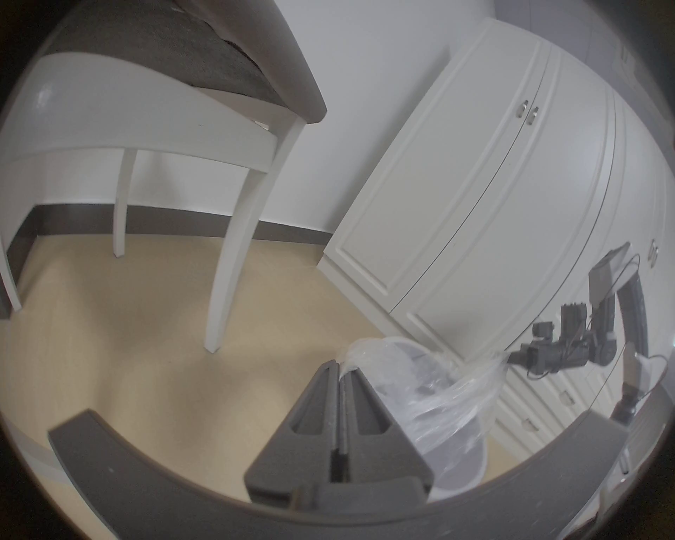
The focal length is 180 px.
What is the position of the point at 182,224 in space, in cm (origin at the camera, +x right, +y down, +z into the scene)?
(-51.2, -15.5, 48.2)

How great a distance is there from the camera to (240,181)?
1.796 ft

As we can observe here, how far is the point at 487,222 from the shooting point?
472mm

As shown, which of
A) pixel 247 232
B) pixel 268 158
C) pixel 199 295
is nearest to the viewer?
pixel 268 158

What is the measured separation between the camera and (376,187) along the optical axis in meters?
0.677

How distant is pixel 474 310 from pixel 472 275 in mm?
118

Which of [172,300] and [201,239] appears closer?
[172,300]

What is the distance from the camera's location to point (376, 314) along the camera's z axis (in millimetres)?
722

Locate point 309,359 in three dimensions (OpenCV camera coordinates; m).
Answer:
(-0.069, 0.226, 0.436)

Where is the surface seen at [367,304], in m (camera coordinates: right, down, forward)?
(0.127, 0.139, 0.744)

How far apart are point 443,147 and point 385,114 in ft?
1.328

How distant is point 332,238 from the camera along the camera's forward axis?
2.640ft

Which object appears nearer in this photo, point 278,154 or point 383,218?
point 278,154

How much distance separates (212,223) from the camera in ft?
1.856

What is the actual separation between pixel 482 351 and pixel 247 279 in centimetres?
82.7

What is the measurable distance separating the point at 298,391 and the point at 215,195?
2.059ft

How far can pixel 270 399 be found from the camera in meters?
0.300

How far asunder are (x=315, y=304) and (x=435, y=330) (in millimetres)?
443

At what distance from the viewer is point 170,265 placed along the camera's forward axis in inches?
15.52

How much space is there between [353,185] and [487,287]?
81.9 centimetres

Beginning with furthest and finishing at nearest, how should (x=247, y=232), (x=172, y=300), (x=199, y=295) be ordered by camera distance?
(x=199, y=295) > (x=172, y=300) > (x=247, y=232)

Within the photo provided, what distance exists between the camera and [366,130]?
731 millimetres

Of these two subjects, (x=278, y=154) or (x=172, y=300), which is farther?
(x=172, y=300)
